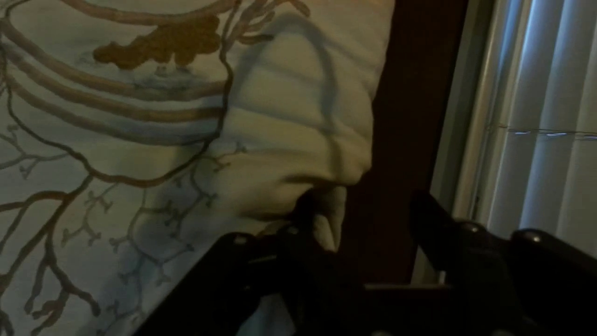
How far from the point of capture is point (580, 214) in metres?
0.467

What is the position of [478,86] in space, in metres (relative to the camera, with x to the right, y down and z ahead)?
(0.273, -0.130, 0.527)

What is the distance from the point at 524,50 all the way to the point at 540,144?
0.513ft

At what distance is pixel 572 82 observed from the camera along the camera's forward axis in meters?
0.502

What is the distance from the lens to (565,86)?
0.506m

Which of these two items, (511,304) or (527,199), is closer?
(511,304)

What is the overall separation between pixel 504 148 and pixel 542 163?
0.178ft

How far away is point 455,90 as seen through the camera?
541 mm

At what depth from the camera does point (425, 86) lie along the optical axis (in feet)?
1.817

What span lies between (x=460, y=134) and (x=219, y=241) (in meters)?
0.494

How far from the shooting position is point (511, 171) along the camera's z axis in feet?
1.726

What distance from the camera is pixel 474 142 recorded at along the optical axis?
532 mm

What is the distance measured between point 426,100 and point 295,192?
45.8 centimetres

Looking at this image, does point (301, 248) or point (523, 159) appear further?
point (523, 159)

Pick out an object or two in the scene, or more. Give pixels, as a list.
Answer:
- pillow (279, 140)

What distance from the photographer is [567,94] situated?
503mm

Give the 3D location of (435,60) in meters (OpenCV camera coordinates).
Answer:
(0.220, -0.180, 0.560)

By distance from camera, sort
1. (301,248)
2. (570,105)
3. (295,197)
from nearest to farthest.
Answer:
(301,248) < (295,197) < (570,105)
